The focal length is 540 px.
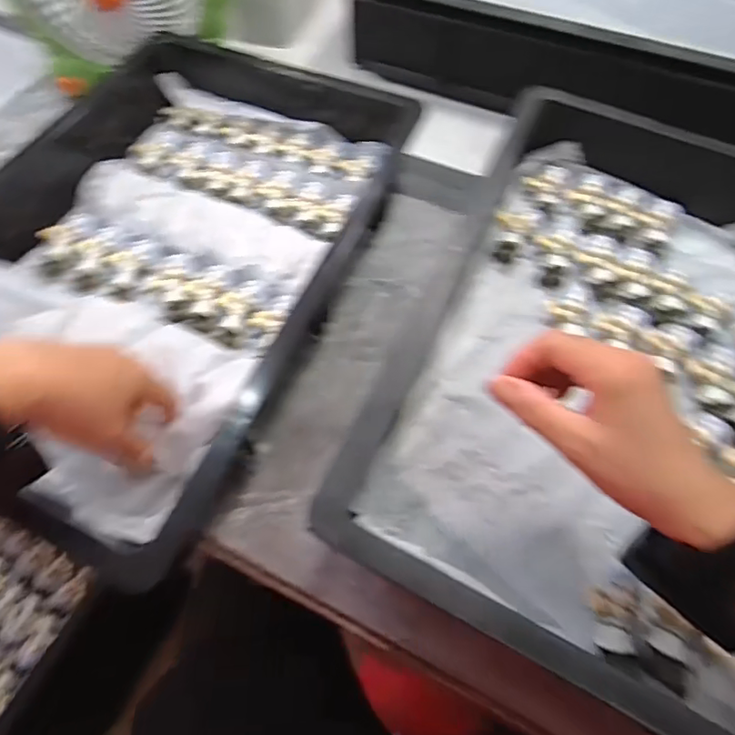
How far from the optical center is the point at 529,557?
15.79 inches

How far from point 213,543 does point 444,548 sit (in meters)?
0.16

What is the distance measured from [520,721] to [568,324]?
27.5cm

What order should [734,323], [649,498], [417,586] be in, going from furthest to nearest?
[734,323] → [417,586] → [649,498]

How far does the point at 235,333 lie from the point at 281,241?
0.307 ft

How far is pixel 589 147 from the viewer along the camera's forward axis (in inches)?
19.90

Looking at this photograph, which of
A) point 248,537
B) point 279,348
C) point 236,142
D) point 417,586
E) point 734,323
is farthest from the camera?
point 236,142

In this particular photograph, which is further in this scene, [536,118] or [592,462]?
[536,118]

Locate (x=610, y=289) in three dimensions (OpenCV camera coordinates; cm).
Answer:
(22.0, -7.6, 49.0)

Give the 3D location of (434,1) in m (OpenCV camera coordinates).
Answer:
(0.071, -0.398, 0.527)

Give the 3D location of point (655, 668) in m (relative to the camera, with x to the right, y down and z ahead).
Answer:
(0.174, 0.175, 0.369)

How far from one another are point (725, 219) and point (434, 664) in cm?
45.9

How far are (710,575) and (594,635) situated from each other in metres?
0.09

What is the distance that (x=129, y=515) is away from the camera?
1.254ft

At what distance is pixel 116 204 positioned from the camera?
48.2 centimetres

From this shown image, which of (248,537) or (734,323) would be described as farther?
(734,323)

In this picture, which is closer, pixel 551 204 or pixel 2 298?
pixel 2 298

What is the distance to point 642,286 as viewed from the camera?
18.89 inches

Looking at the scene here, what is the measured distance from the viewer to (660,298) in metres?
0.48

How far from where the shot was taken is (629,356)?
0.28 m

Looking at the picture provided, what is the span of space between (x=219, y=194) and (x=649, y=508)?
0.43m

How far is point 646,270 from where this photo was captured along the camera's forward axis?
487 mm

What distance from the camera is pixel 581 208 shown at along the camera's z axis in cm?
51.3
